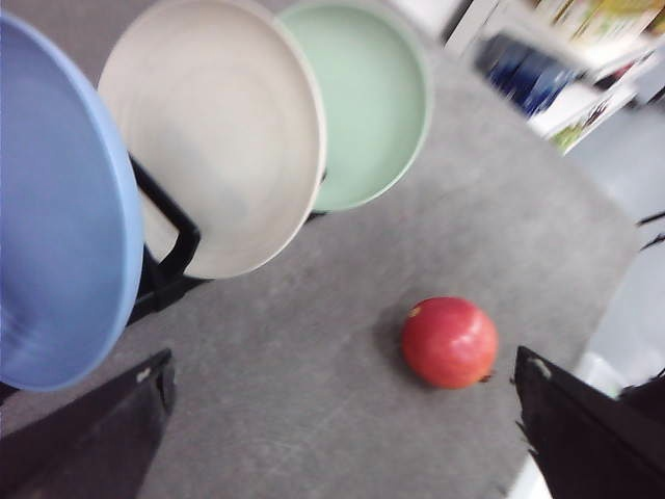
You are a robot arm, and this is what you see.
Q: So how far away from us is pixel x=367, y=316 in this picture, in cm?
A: 45.3
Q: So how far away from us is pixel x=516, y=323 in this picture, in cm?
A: 54.0
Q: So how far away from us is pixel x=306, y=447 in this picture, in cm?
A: 35.3
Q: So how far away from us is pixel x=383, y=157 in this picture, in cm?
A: 46.1
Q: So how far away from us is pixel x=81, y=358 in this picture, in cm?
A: 24.9
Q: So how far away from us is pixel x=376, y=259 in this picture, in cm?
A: 50.5
